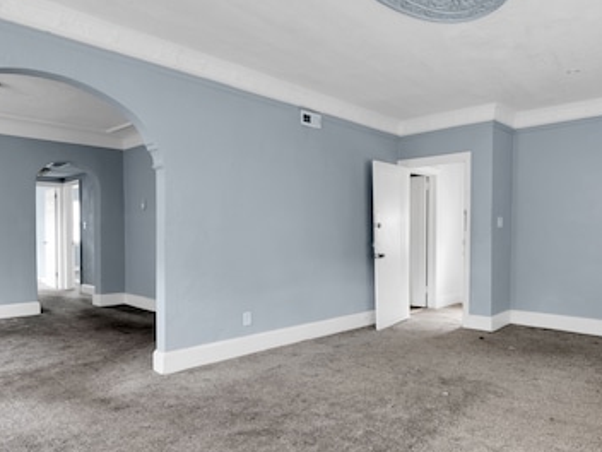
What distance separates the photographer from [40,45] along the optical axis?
10.8 feet

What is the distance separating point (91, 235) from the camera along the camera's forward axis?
27.5ft

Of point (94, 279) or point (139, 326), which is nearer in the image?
point (139, 326)

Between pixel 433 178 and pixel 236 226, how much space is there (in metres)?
3.94

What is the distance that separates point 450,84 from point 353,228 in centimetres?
192

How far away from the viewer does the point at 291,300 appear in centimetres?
479

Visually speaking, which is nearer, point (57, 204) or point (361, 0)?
point (361, 0)

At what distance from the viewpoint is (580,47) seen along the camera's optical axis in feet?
11.8

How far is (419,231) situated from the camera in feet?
23.5

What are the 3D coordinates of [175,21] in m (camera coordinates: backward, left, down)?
(-3.45, 0.86, -1.43)

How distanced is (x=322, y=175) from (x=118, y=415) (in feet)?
10.3

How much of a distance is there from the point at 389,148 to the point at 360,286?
1.86 m

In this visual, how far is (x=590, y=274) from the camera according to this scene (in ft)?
16.3

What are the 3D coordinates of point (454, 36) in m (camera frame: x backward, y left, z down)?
(-3.49, -1.16, -1.41)

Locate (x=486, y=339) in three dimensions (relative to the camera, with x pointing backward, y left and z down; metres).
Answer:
(-4.79, -2.02, 1.24)

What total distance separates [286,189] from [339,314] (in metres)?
1.62

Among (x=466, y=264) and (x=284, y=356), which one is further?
(x=466, y=264)

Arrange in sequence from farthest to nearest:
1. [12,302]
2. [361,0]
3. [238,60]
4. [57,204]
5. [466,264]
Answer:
[57,204], [12,302], [466,264], [238,60], [361,0]

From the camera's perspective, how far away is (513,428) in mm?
2585

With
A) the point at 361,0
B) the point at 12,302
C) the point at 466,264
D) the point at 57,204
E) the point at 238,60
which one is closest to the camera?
the point at 361,0

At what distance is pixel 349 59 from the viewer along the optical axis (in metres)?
4.02

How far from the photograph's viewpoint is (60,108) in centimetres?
603

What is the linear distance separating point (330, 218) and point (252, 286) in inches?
52.1
